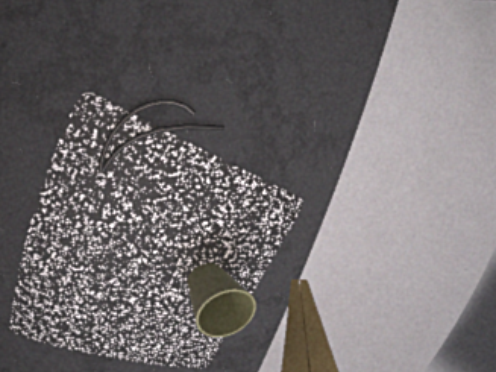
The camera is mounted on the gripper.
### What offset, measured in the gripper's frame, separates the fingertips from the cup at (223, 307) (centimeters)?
9 left; 23 down; 22 forward

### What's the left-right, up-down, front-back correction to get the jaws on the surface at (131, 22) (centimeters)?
18 left; 16 up; 21 forward

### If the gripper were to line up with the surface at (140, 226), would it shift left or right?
left

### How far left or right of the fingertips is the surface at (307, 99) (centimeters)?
3 right

